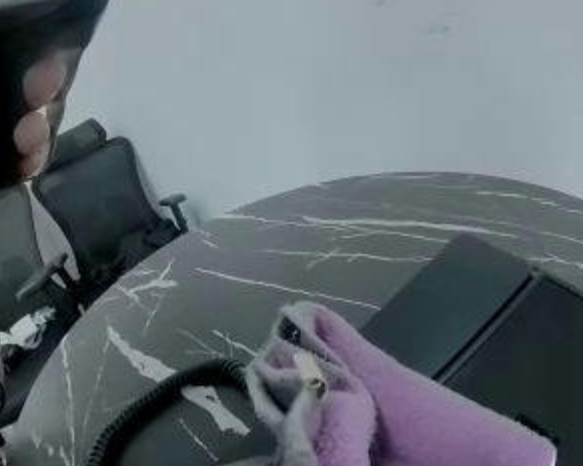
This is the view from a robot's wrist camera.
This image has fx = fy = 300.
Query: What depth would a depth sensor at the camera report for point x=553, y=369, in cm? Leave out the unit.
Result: 7.6
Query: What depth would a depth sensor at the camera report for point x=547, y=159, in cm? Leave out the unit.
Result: 51.8
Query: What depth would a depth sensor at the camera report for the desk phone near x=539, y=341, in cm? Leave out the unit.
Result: 8.6
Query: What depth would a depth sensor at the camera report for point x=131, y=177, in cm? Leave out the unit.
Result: 147.3
